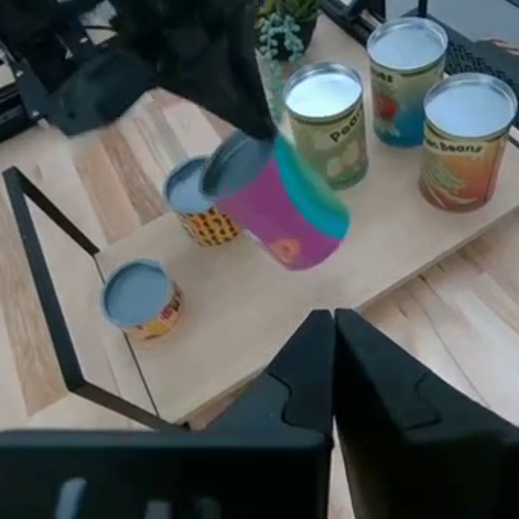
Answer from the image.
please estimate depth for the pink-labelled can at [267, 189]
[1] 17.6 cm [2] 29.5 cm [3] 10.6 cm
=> 2
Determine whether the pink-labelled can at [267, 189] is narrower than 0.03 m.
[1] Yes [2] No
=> 2
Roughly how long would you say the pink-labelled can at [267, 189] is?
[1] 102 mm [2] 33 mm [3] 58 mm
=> 1
